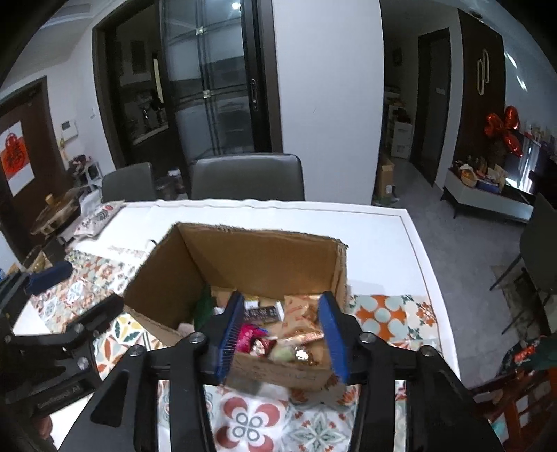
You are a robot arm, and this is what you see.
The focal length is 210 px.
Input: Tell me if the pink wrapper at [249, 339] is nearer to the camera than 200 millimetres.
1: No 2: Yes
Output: 1
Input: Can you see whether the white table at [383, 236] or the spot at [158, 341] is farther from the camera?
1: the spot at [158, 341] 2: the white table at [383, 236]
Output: 2
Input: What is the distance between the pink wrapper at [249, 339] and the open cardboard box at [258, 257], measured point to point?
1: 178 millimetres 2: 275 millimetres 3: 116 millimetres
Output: 3
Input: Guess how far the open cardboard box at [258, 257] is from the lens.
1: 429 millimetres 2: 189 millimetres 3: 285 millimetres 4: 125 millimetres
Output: 3
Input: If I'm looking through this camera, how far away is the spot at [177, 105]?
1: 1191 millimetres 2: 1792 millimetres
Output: 1
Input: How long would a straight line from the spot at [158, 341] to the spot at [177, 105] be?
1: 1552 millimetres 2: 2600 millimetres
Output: 1
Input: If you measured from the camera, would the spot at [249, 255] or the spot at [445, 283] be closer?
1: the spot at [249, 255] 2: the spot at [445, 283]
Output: 1
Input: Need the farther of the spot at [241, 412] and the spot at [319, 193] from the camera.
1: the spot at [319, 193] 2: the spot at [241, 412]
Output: 1
